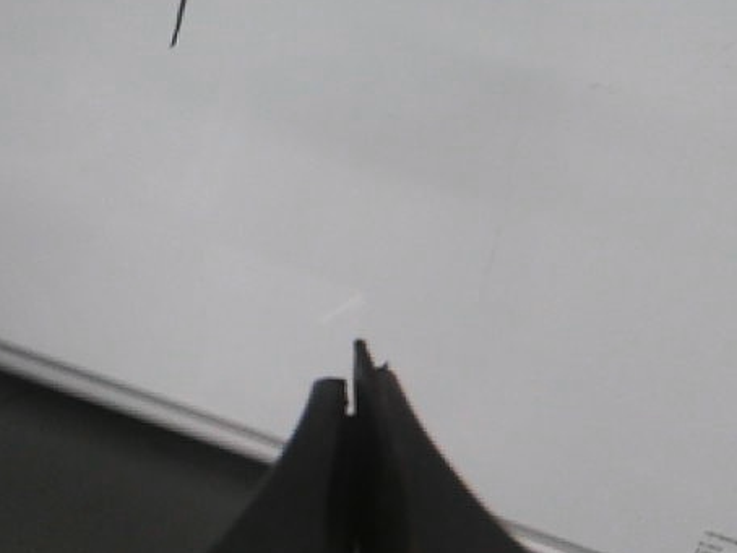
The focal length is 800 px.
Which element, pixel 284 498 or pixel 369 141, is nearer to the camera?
pixel 284 498

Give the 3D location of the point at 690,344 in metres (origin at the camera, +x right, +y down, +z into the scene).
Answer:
(0.160, 0.033, 0.409)

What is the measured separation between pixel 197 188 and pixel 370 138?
101 mm

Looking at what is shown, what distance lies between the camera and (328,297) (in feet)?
1.441

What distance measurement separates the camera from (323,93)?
0.390m

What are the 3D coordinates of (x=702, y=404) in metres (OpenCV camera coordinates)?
(0.170, 0.065, 0.422)

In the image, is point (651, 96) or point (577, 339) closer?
point (651, 96)

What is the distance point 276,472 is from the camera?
87 millimetres

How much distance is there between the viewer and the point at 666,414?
0.429 meters

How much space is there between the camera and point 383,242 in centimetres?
41.9

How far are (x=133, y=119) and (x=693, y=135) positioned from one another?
27.7cm

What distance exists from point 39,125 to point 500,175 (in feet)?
0.819

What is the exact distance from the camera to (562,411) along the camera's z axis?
44.0 centimetres

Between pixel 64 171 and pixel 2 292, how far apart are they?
0.095 meters

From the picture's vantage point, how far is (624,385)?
42.6 centimetres

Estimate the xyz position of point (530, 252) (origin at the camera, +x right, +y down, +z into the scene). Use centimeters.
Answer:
(8.1, -1.2, 40.5)

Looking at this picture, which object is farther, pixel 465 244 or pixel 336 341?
pixel 336 341

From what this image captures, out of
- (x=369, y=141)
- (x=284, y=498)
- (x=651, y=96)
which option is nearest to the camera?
(x=284, y=498)

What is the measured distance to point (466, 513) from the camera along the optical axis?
0.079 metres

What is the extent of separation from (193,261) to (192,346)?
0.180ft

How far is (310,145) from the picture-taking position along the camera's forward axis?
0.404m

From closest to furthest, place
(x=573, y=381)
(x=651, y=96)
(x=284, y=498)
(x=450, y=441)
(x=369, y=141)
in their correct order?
(x=284, y=498), (x=651, y=96), (x=369, y=141), (x=573, y=381), (x=450, y=441)
